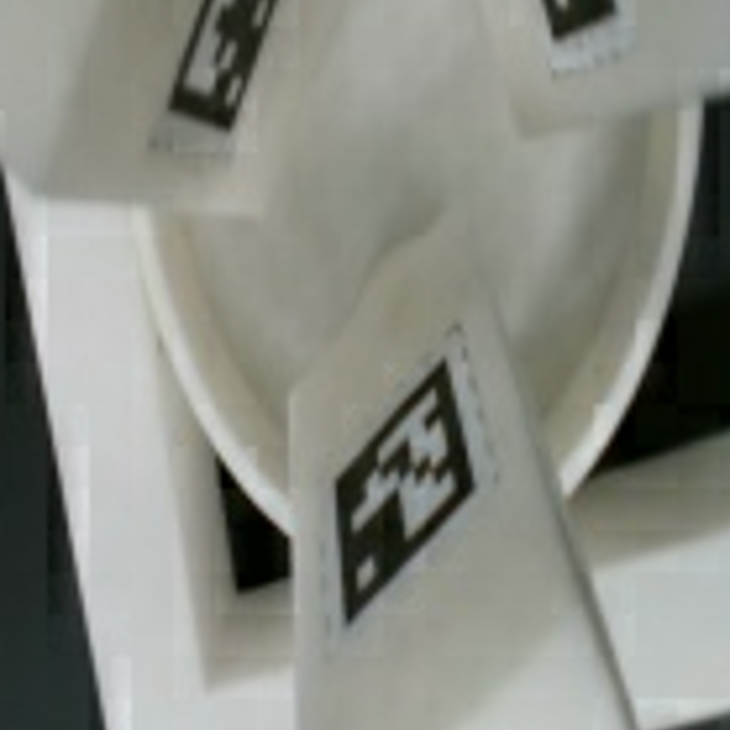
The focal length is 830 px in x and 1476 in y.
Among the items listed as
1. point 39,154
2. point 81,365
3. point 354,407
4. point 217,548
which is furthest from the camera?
point 217,548

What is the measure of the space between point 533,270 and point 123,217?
0.264 ft

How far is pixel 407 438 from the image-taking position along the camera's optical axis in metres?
0.12

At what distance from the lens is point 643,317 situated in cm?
15.3

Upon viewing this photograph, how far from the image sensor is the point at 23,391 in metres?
0.19

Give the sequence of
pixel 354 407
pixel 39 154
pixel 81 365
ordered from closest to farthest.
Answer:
pixel 39 154
pixel 354 407
pixel 81 365

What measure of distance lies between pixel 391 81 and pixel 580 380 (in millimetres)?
51

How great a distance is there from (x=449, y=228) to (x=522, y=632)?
5.9 cm

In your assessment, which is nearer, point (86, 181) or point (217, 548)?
point (86, 181)

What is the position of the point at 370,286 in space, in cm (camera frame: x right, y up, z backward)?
(0.1, 0.9, -16.2)

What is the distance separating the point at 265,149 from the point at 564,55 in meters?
0.05

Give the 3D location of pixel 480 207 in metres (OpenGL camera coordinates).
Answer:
(0.024, 0.018, -0.170)

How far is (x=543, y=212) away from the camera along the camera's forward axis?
0.17 meters

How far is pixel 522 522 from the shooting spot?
0.317 feet

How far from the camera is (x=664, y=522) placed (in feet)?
0.51

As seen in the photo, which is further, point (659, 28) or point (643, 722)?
point (643, 722)

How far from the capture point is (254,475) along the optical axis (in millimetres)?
156

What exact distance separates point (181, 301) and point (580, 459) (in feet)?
0.25

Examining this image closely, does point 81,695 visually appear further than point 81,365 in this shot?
Yes

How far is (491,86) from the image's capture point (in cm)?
16.8

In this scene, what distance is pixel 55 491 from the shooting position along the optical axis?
0.617 feet

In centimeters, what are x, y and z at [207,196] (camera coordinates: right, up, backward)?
(-2.5, 1.5, -13.1)

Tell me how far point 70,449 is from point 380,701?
8.3cm
